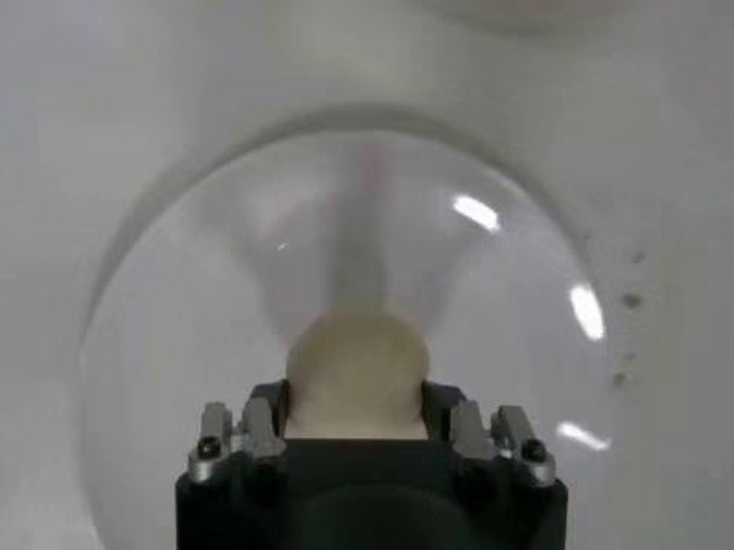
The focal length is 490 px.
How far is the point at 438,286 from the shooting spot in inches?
12.16

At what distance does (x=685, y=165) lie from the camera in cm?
35.2

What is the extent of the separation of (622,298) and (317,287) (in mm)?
213

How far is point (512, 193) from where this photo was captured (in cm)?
29.1

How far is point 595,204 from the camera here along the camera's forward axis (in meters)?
0.34

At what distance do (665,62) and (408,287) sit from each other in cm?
23.4

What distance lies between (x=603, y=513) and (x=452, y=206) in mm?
248

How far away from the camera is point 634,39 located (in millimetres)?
336

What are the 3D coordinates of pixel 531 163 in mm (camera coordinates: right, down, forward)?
(106, -72, 325)

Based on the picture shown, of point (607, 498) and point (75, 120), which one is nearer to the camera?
point (75, 120)

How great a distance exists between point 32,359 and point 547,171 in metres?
0.33

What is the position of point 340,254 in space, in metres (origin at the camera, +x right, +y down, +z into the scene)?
(-0.017, -0.012, 0.291)

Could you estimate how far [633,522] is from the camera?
1.194 feet

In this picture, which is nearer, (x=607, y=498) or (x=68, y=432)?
(x=68, y=432)

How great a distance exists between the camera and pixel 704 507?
1.243 feet

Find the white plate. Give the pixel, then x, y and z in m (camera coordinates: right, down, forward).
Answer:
(223, 269), at (-0.081, -0.003, 0.270)

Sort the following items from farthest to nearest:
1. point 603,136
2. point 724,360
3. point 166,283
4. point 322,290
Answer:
point 724,360, point 603,136, point 322,290, point 166,283

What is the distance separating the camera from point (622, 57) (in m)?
0.34
